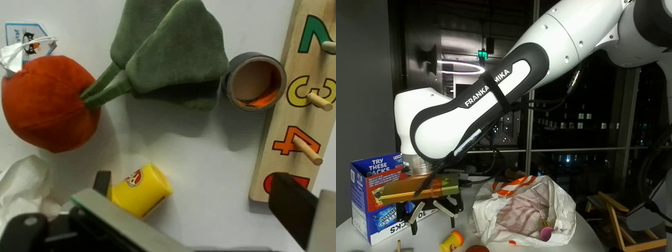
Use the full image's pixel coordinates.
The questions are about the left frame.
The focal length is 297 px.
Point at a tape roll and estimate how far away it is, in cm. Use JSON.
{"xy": [256, 83], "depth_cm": 26.2}
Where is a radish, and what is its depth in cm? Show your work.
Position in the image: (49, 106)
Opposite edges: (2, 99), (222, 36)
Apparent span = √((222 - 2)² + (99 - 36)²) = 229 px
Actual span ≈ 17.5 cm
Depth = focal length × actual span / apparent span = 297 × 17.5 / 229 = 22.7 cm
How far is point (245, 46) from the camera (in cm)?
25.2
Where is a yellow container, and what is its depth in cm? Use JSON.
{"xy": [145, 189], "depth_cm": 27.1}
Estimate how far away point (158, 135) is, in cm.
29.0
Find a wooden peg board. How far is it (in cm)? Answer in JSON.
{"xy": [309, 94], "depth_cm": 24.8}
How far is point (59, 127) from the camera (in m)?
0.222
